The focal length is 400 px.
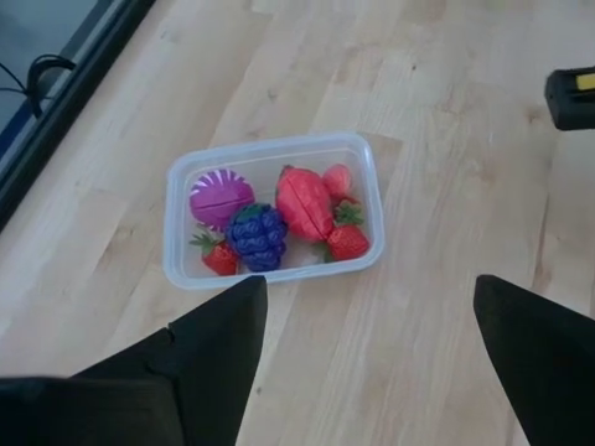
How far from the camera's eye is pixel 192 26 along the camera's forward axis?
19.47 inches

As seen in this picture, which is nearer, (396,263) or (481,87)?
(396,263)

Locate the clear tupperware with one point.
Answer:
(269, 208)

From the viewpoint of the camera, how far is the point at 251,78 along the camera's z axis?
449 mm

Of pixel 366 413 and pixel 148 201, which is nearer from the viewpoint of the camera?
pixel 366 413

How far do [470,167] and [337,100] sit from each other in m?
0.152

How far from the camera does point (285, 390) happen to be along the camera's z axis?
320mm

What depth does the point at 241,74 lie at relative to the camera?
453 millimetres

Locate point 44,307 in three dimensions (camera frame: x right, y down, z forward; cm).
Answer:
(-22.7, 7.7, 38.4)

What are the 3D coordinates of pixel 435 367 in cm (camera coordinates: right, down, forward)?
(11.0, 11.4, 30.6)

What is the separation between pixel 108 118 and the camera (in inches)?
18.06

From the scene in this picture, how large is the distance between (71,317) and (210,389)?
36.0 cm

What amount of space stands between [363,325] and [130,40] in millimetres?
431

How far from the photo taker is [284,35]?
46.7cm

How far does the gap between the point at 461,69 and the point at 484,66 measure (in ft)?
0.079

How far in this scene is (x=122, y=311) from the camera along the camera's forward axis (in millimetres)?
369

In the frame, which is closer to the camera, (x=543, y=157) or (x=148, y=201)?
(x=543, y=157)

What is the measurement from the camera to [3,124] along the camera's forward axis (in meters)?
1.675
